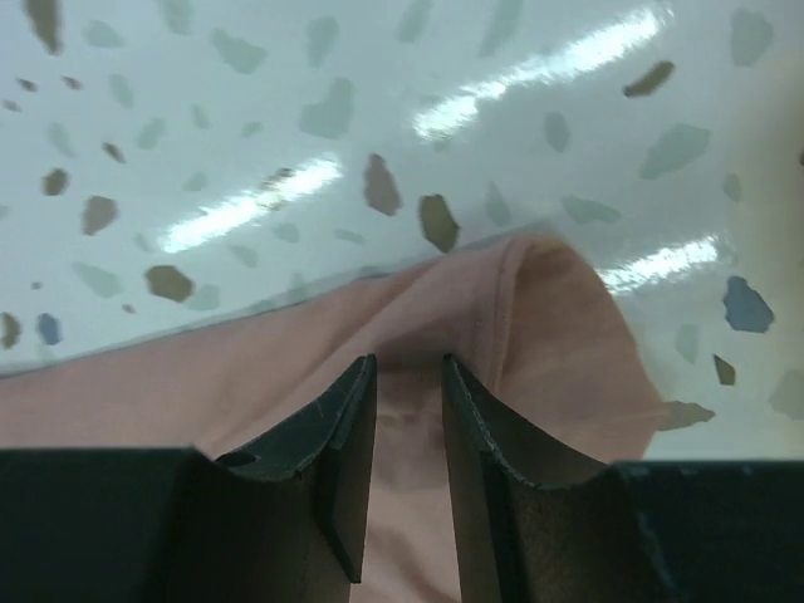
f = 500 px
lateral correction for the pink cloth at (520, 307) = right
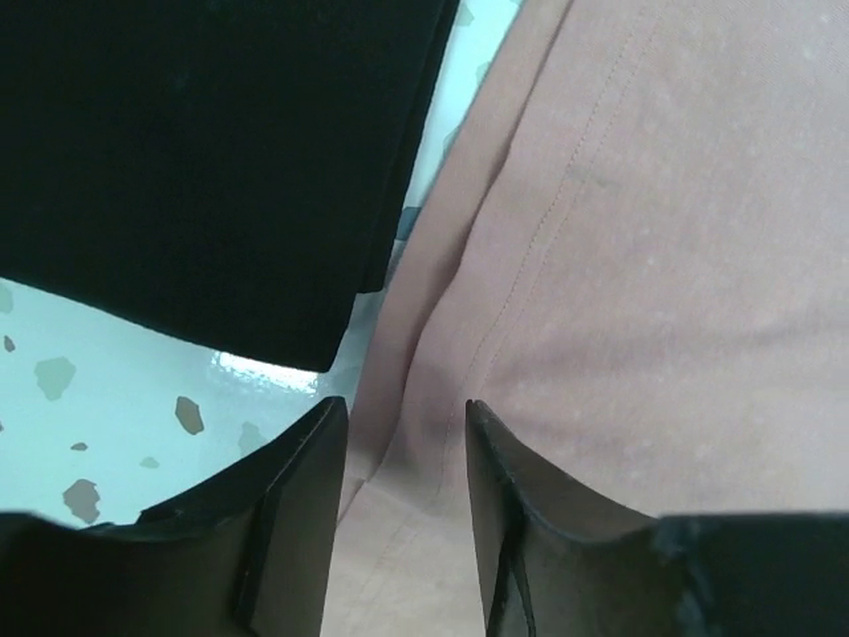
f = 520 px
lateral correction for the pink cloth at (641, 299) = right
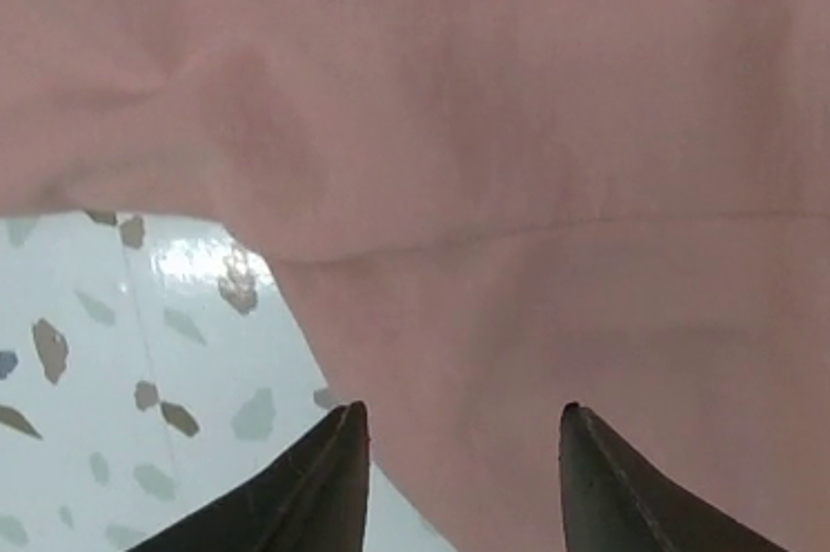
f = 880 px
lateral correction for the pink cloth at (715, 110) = right
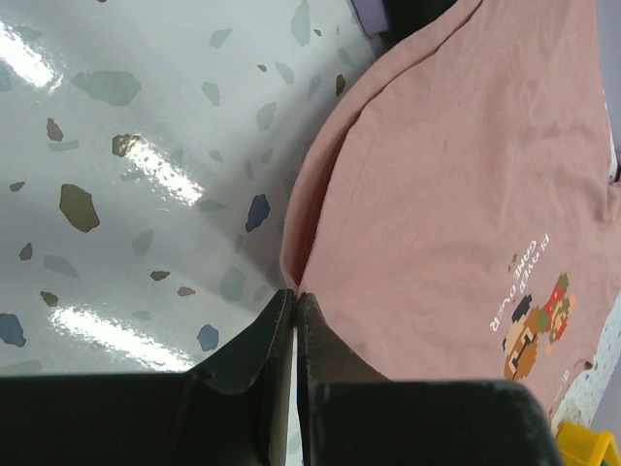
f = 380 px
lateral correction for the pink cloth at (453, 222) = right
